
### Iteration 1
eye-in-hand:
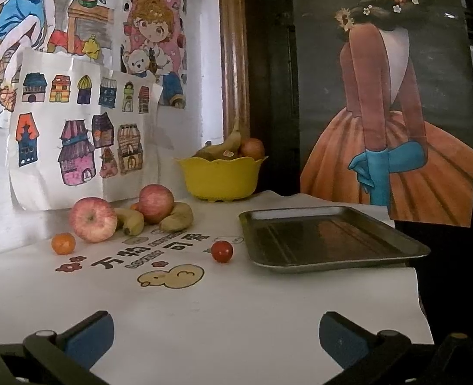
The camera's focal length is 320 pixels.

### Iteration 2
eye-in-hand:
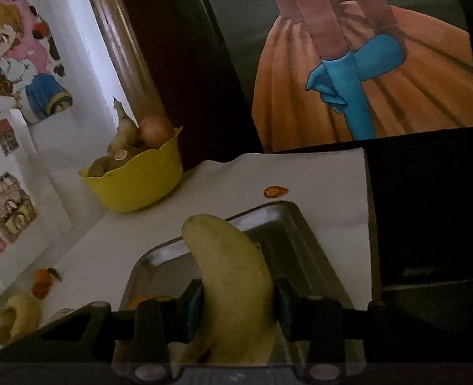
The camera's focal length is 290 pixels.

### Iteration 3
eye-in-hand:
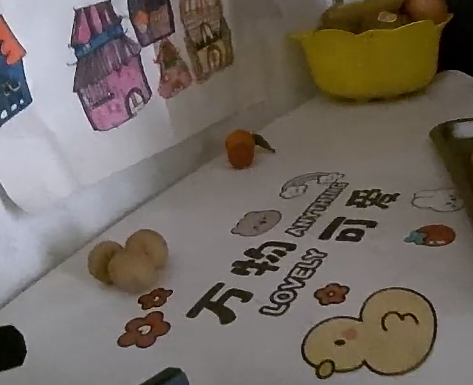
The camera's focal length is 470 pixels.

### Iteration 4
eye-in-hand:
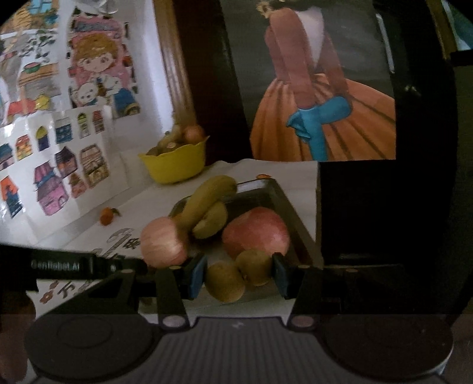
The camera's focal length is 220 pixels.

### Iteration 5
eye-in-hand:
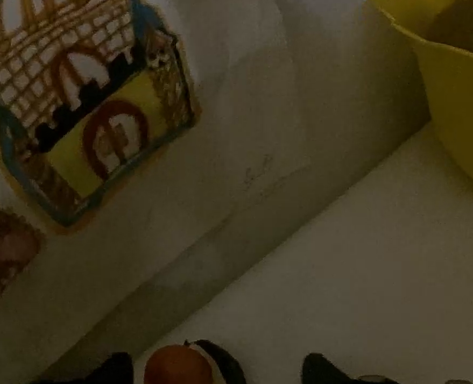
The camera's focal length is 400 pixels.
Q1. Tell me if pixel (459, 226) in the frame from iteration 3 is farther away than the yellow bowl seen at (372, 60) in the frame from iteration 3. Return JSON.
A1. {"estimate": false}

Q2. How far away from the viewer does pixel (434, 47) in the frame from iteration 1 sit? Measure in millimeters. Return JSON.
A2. {"estimate_mm": 819}

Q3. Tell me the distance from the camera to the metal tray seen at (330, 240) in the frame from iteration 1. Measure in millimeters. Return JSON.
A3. {"estimate_mm": 427}

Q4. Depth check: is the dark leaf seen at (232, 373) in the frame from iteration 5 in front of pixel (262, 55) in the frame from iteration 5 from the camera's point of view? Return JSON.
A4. {"estimate": true}

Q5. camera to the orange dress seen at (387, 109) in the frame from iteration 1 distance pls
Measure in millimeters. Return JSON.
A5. {"estimate_mm": 913}

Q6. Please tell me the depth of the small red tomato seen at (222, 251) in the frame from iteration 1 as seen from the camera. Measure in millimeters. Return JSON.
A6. {"estimate_mm": 348}

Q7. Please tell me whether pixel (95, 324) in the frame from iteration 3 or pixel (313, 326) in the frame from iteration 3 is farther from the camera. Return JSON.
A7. {"estimate": "pixel (95, 324) in the frame from iteration 3"}

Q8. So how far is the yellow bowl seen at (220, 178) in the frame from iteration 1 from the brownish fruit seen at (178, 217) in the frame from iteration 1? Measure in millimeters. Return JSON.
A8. {"estimate_mm": 244}

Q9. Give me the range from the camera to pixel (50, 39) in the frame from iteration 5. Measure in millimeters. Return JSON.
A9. {"estimate_mm": 134}

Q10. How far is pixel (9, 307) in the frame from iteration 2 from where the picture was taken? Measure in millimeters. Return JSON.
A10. {"estimate_mm": 317}

